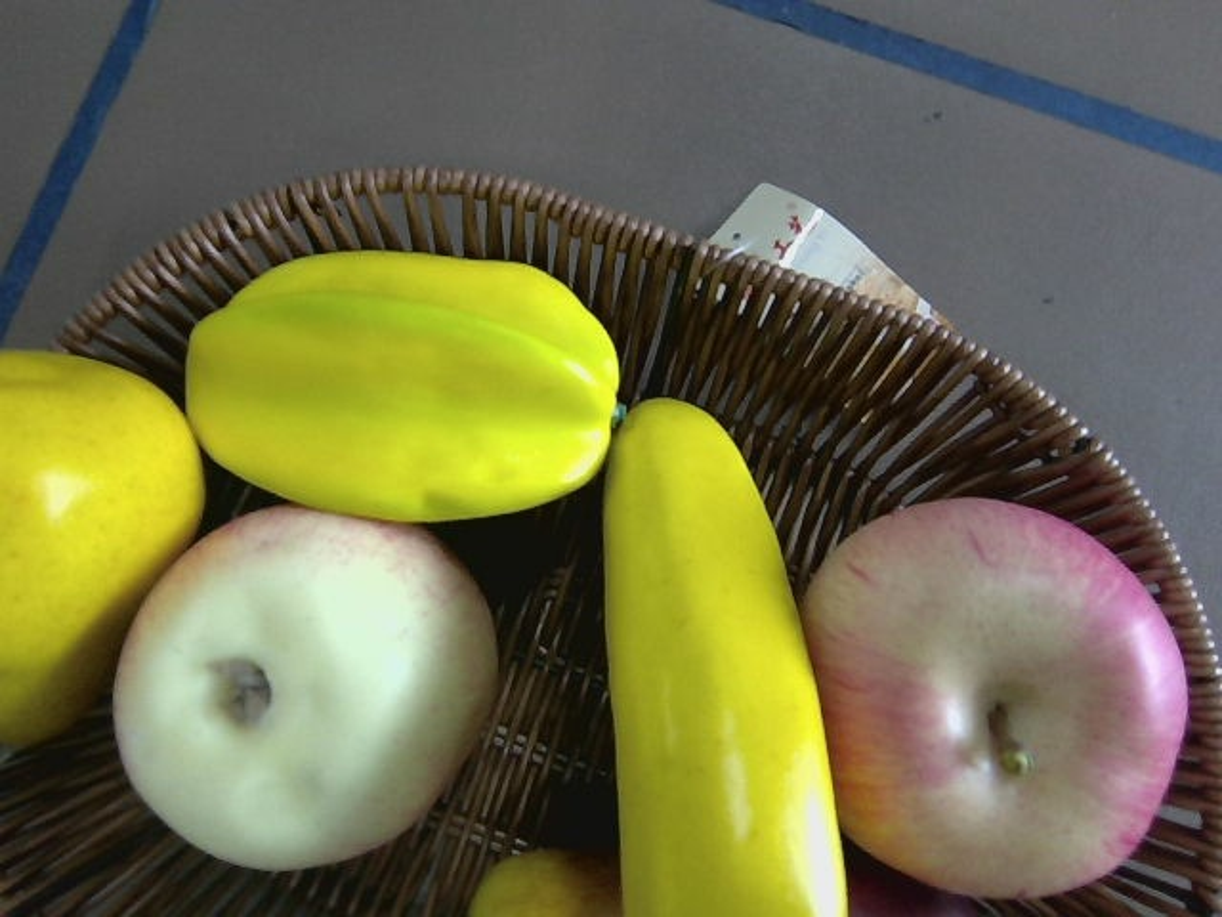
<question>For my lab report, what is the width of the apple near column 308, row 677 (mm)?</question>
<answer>77 millimetres</answer>
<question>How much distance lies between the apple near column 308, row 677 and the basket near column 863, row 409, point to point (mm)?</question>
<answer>150 millimetres</answer>
